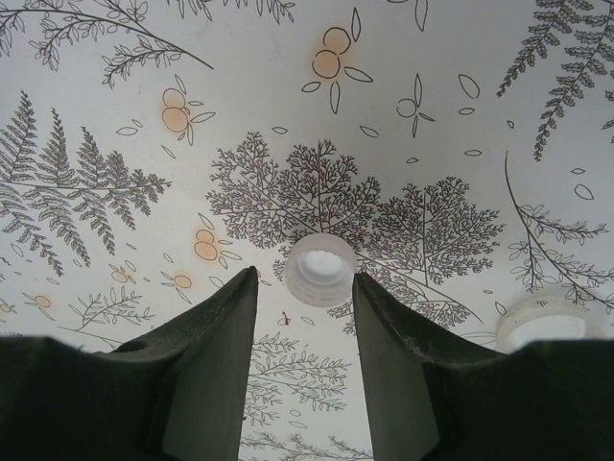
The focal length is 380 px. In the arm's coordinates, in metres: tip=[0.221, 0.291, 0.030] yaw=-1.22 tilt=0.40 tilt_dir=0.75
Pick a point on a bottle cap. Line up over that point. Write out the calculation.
Bottle cap: pixel (318, 270)
Spot straight below the gripper: (310, 258)
Offset right in the picture ≈ 0.004 m
Offset up in the picture ≈ -0.006 m
Picture right, in the arm's axes = (cos(yaw), sin(yaw)) = (cos(-1.22), sin(-1.22)) = (0.344, -0.939)
Picture up, in the arm's axes = (-sin(yaw), cos(yaw)) = (0.939, 0.344)
Move = offset right · picture right + offset up · picture up = 0.004 · (0.344, -0.939) + (-0.006) · (0.939, 0.344) = (-0.004, -0.006) m
Target = tip + move = (0.221, 0.291) + (-0.004, -0.006) = (0.217, 0.285) m
Length of the move = √((-0.004)² + (-0.006)²) = 0.007 m
Lined up already (within 0.02 m)? 0.007 < 0.02, so yes
